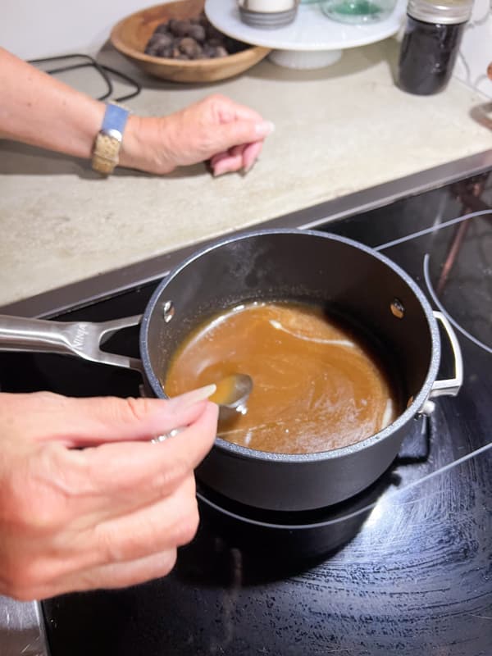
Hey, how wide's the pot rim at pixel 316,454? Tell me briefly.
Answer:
Around 18.4 cm, I'd say.
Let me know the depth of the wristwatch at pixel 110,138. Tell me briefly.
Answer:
77.0 cm.
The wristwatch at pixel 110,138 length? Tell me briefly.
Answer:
Somewhere around 6.2 cm.
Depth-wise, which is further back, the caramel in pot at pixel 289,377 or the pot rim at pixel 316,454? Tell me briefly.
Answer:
The caramel in pot, by depth.
